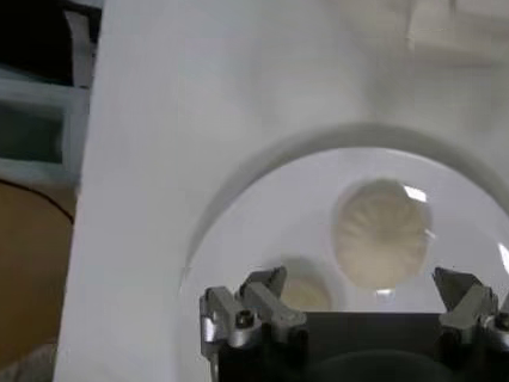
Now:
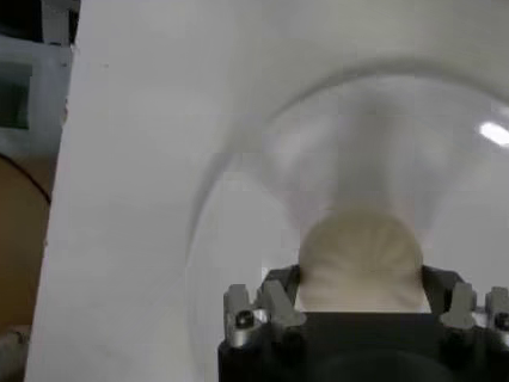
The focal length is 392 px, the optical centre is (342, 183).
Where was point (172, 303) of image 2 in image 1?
[169, 340]
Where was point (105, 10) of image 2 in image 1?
[112, 96]
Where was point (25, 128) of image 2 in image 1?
[59, 161]
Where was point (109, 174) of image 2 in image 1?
[116, 233]
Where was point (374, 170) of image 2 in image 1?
[338, 225]
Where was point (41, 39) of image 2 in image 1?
[71, 84]
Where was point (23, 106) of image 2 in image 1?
[58, 140]
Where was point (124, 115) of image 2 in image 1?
[128, 183]
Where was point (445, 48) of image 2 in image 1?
[402, 114]
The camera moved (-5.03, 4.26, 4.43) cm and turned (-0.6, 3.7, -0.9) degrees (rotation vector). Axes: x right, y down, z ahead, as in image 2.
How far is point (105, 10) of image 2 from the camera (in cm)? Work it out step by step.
Match in image 1: (112, 96)
Lens distortion: small
Corrected for the turn = (112, 96) rotated by (0.6, -3.7, 0.9) degrees = (77, 84)
Shift in y = 84 - 10 = 74 px
Pixels from centre = 84 - 183 = -99 px
Depth = (focal length * move down - pixels from centre * move ahead) / shift = (392 * 4.26 - (-99) * 4.43) / 74 = (1669.92 - (-438.57)) / 74 = 2108.49 / 74 = 28.5 cm
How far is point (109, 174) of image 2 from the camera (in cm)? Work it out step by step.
Match in image 1: (116, 233)
Lens distortion: small
Corrected for the turn = (116, 233) rotated by (0.6, -3.7, 0.9) degrees = (80, 227)
Shift in y = 227 - 174 = 53 px
Pixels from centre = 227 - 183 = 44 px
Depth = (focal length * move down - pixels from centre * move ahead) / shift = (392 * 4.26 - 44 * 4.43) / 53 = (1669.92 - 194.92) / 53 = 1475 / 53 = 27.8 cm
